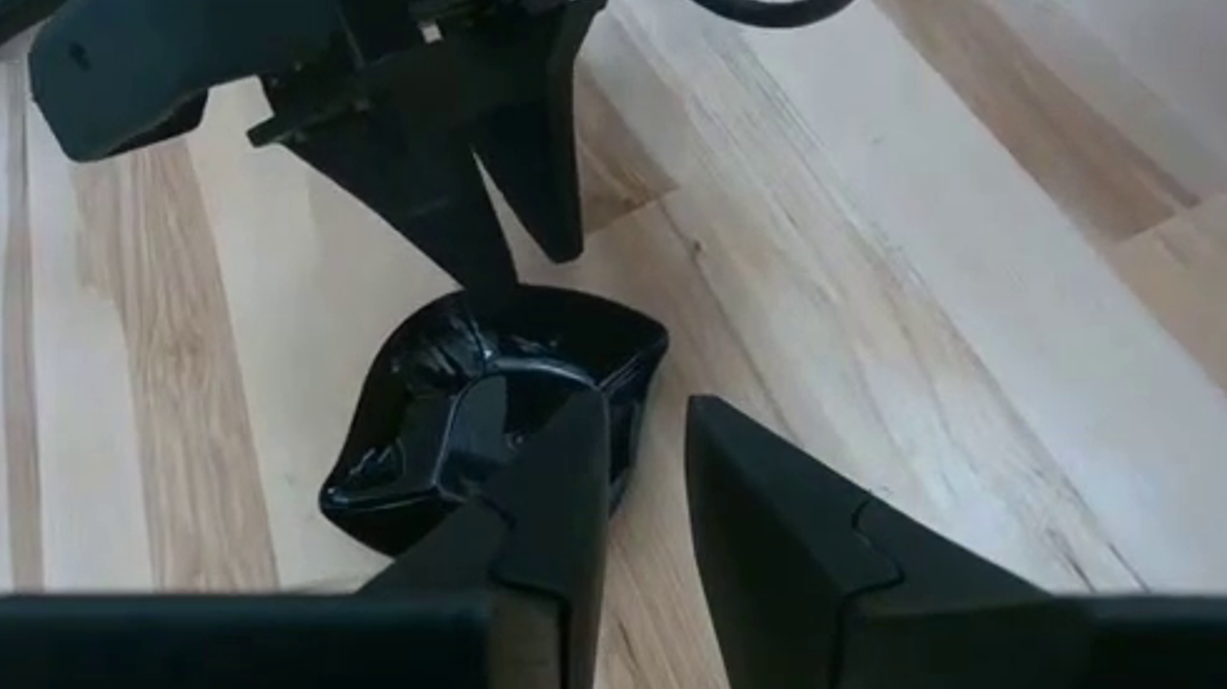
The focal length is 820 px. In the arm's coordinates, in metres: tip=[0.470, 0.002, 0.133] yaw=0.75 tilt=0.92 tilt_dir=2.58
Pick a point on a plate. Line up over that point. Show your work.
Plate: pixel (469, 397)
Spot straight below the gripper: (765, 585)
Offset right in the picture ≈ -0.076 m
Offset up in the picture ≈ 0.052 m
Picture right, in the arm's axes = (cos(yaw), sin(yaw)) = (cos(0.75), sin(0.75)) = (0.732, 0.682)
Picture up, in the arm's axes = (-sin(yaw), cos(yaw)) = (-0.682, 0.732)
Move = offset right × picture right + offset up × picture up = -0.076 × (0.732, 0.682) + 0.052 × (-0.682, 0.732) = (-0.091, -0.014) m
Target = tip + move = (0.470, 0.002) + (-0.091, -0.014) = (0.379, -0.012) m
Distance to move = √((-0.091)² + (-0.014)²) = 0.092 m
Already lined up (within 0.02 m)? 0.092 ≥ 0.02, so no
